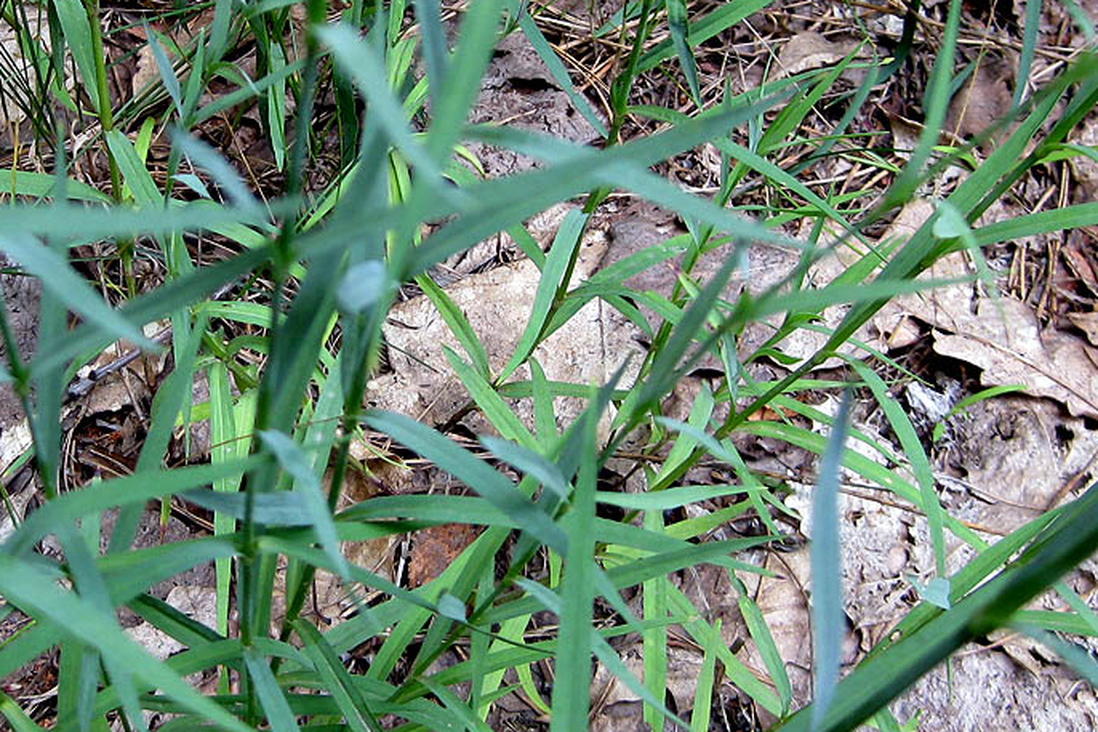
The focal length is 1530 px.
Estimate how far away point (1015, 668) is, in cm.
47.3
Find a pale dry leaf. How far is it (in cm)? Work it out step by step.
Pixel: (500, 335)
Endpoints: (372, 383), (631, 322)
Apparent size = sqrt((631 - 372)**2 + (383 - 322)**2) = 266 px
Real size ~ 9.0 cm
Distance = focal length * real size / apparent size = 1530 * 9.0 / 266 = 51.8 cm
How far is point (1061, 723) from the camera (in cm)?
46.8
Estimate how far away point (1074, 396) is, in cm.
51.6
